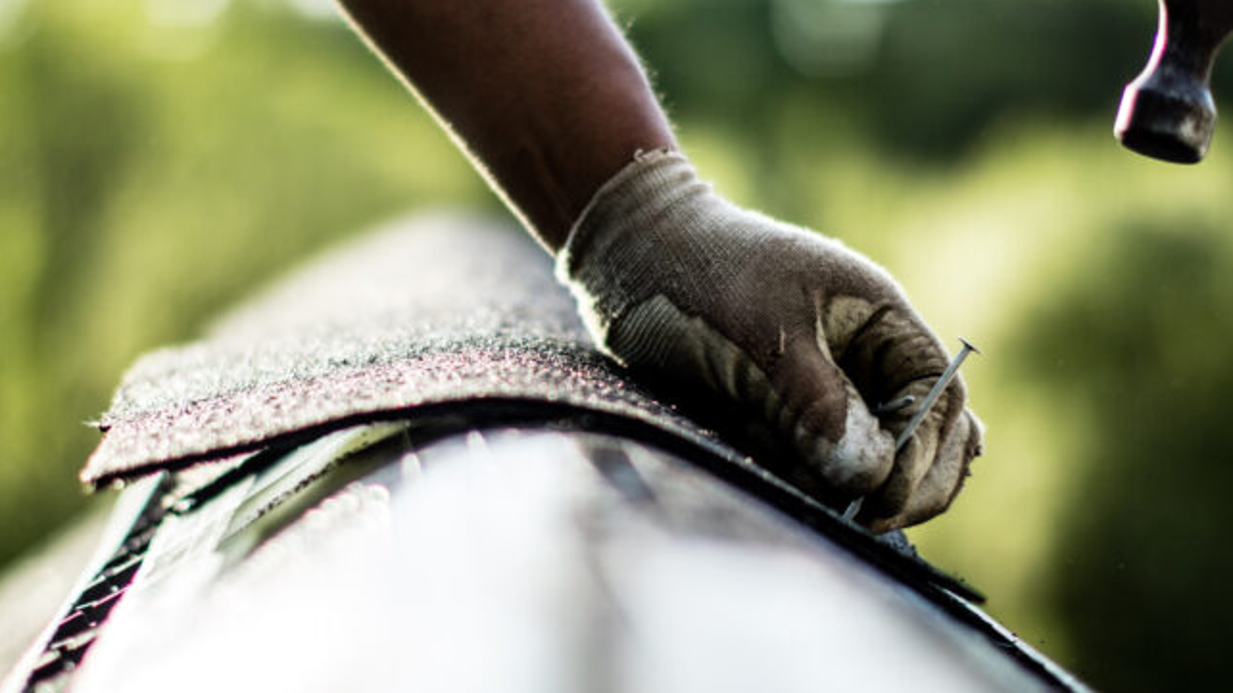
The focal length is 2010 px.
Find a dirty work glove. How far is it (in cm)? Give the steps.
Pixel: (771, 336)
Edges: (590, 204), (965, 478)
Span in pixels = √((965 - 590)² + (478 - 204)²) = 464 px
True span ≈ 14.3 cm
Distance from the camera = focal length × true span / span in pixels = 2010 × 14.3 / 464 = 61.9 cm
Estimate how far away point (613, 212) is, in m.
0.638
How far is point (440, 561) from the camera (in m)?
0.441
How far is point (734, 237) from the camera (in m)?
0.621
